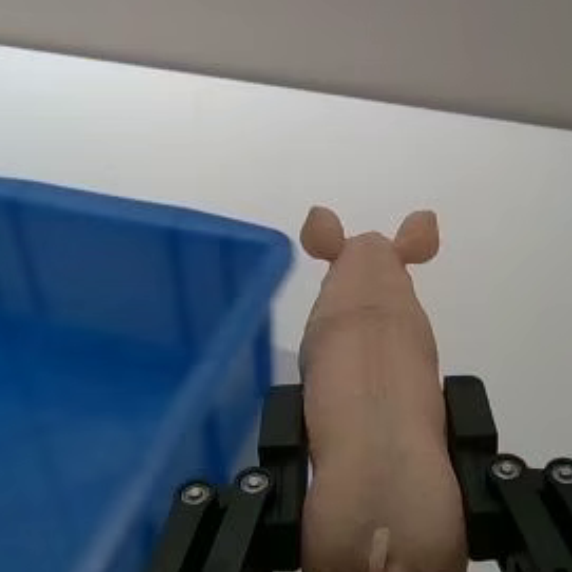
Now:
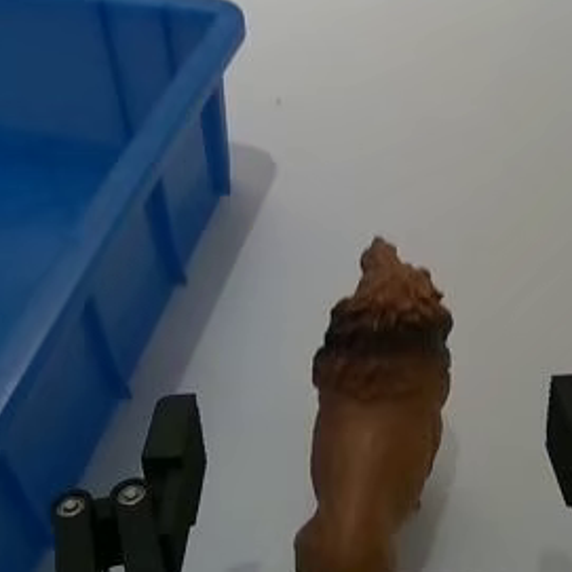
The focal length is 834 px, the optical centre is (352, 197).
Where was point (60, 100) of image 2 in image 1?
[128, 308]
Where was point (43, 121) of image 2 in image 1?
[111, 324]
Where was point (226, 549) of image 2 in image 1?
out of view
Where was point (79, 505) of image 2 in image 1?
on the gripper
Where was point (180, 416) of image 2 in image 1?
on the gripper
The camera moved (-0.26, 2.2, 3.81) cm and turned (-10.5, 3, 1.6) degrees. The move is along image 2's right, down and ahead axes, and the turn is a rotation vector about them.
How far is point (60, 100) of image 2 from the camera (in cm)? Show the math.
Same point in image 1: (128, 308)
Lens distortion: small
Without the rotation = (128, 308) rotated by (10.5, -3, -1.6) degrees = (84, 162)
Shift in y = 162 - 100 = 62 px
Pixels from centre = 162 - 197 = -35 px
Depth = (focal length * move down - pixels from centre * move ahead) / shift = (834 * 2.2 - (-35) * 3.81) / 62 = (1834.8 - (-133.35)) / 62 = 1968.15 / 62 = 31.7 cm
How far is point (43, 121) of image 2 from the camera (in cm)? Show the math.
Same point in image 1: (111, 324)
Lens distortion: small
Without the rotation = (111, 324) rotated by (10.5, -3, -1.6) degrees = (68, 178)
Shift in y = 178 - 121 = 57 px
Pixels from centre = 178 - 197 = -19 px
Depth = (focal length * move down - pixels from centre * move ahead) / shift = (834 * 2.2 - (-19) * 3.81) / 57 = (1834.8 - (-72.39)) / 57 = 1907.19 / 57 = 33.5 cm
